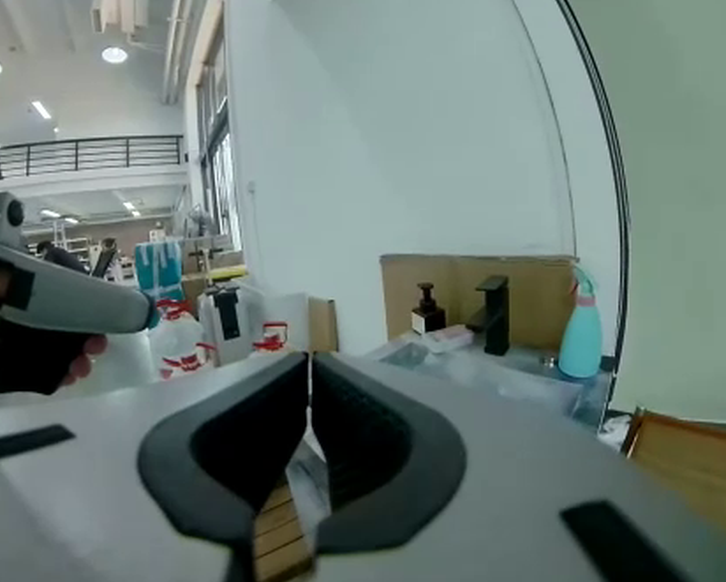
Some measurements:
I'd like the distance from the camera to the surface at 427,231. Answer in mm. 803 millimeters
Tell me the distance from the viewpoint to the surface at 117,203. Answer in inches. 172.7 inches
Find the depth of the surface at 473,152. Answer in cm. 61.9 centimeters
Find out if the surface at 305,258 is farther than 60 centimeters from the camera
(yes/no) yes
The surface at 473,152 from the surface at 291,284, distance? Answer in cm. 129.1 centimeters
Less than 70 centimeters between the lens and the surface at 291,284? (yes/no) no
